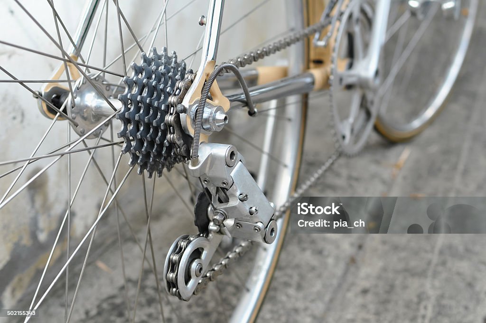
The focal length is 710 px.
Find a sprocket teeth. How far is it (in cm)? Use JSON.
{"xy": [149, 110], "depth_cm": 50.4}
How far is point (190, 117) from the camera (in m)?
0.50
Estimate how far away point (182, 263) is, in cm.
51.4
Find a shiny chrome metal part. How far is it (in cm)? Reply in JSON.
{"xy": [234, 193], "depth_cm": 52.1}
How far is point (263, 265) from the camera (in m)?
0.68
